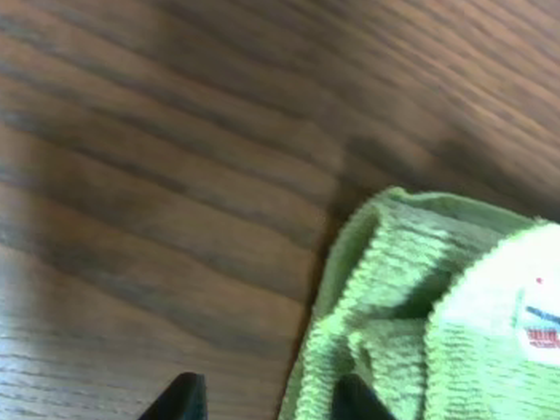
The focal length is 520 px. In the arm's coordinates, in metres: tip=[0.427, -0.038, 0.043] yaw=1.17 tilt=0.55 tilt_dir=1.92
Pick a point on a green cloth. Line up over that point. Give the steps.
Green cloth: pixel (532, 340)
Where the gripper would land: (183, 322)
Error right in the image: about 0.091 m
Error up in the image: about -0.006 m
Image right, in the arm's axes = (cos(yaw), sin(yaw)) = (cos(1.17), sin(1.17)) = (0.390, 0.921)
Image up, in the arm's axes = (-sin(yaw), cos(yaw)) = (-0.921, 0.390)
Move = error right * image right + error up * image up = 0.091 * (0.390, 0.921) + (-0.006) * (-0.921, 0.390) = (0.041, 0.081) m
Target = tip + move = (0.427, -0.038) + (0.041, 0.081) = (0.468, 0.043) m
Distance to move = sqrt(0.041^2 + 0.081^2) = 0.091 m
Already lined up (within 0.02 m)? 0.091 >= 0.02, so no
